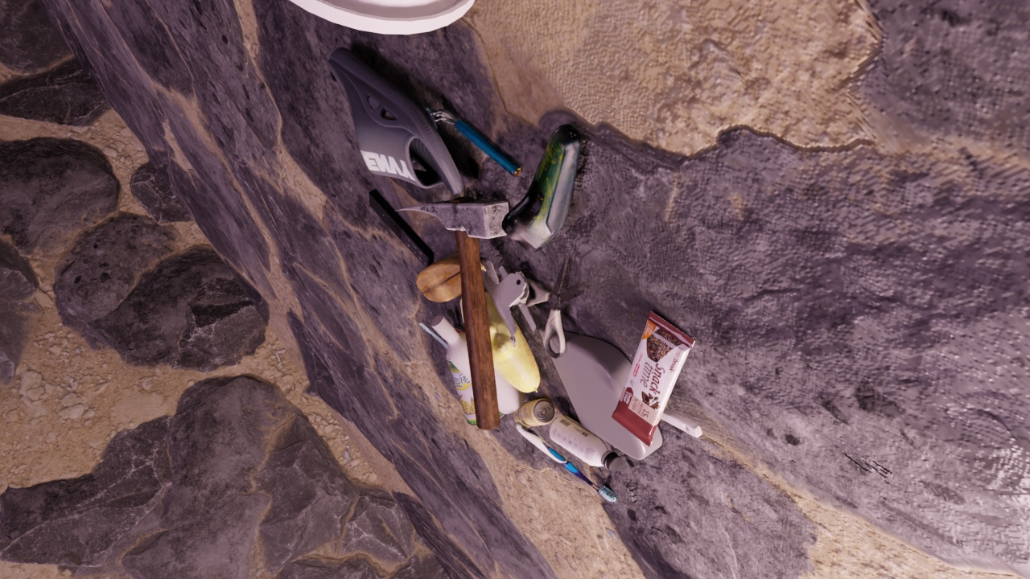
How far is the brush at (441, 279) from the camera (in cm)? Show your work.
Edge pixels: (443, 258), (443, 302)
Physical size across the view ~ 6.4 cm
Size in pixels = 302 - 258 = 44 px
Focal length ~ 740 px
Distance = focal length * physical size / size in pixels = 740 * 6.4 / 44 = 107.6 cm
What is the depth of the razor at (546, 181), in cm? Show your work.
Edge pixels: (577, 130), (515, 240)
Physical size across the view ~ 12.4 cm
Size in pixels = sqrt((577 - 515)**2 + (240 - 130)**2) = 126 px
Distance = focal length * physical size / size in pixels = 740 * 12.4 / 126 = 72.8 cm
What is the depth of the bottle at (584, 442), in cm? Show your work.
Edge pixels: (551, 422), (618, 467)
Physical size across the view ~ 11.1 cm
Size in pixels = sqrt((618 - 551)**2 + (467 - 422)**2) = 81 px
Distance = focal length * physical size / size in pixels = 740 * 11.1 / 81 = 101.4 cm
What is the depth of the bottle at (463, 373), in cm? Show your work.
Edge pixels: (436, 316), (477, 424)
Physical size across the view ~ 16.8 cm
Size in pixels = sqrt((477 - 436)**2 + (424 - 316)**2) = 116 px
Distance = focal length * physical size / size in pixels = 740 * 16.8 / 116 = 107.2 cm
